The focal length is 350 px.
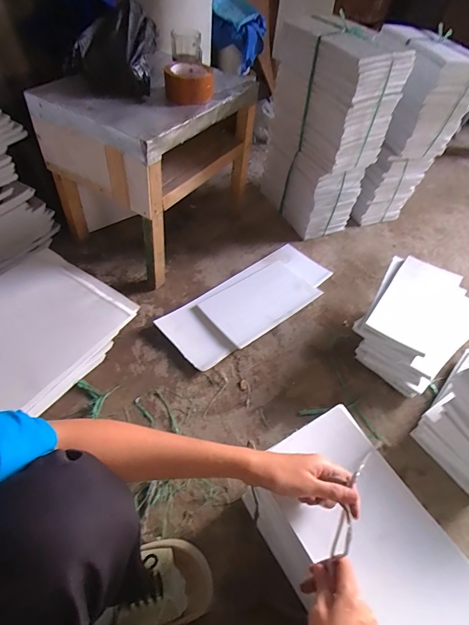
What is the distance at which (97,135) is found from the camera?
0.687 m

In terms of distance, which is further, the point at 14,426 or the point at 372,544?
the point at 372,544

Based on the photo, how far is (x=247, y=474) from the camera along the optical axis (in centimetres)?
37.2

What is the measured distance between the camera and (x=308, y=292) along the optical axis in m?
0.892

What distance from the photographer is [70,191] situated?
0.821m

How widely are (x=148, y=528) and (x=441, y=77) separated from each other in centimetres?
113.3

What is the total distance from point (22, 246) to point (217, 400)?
2.062 ft

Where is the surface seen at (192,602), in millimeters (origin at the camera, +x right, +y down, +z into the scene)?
(-60, 416, 509)

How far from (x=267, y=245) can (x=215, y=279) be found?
22.4 cm

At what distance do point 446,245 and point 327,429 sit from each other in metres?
0.941

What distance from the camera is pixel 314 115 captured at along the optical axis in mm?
894

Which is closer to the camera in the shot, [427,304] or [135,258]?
[427,304]

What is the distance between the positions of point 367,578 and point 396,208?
1.090 metres

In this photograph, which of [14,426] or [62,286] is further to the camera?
[62,286]

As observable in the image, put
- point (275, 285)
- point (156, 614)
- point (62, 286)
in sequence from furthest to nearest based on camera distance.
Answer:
1. point (275, 285)
2. point (62, 286)
3. point (156, 614)

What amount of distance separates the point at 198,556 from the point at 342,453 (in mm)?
279

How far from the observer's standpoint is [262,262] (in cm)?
98.6

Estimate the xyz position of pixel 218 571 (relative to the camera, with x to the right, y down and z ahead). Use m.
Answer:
(-0.025, 0.406, 0.556)

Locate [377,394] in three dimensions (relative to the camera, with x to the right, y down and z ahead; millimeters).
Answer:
(311, 178, 770)

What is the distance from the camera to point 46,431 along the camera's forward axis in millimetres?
316

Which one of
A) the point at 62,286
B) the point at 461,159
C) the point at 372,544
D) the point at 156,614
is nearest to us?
the point at 372,544

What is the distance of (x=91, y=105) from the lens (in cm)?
70.9

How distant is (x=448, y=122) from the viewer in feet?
3.105
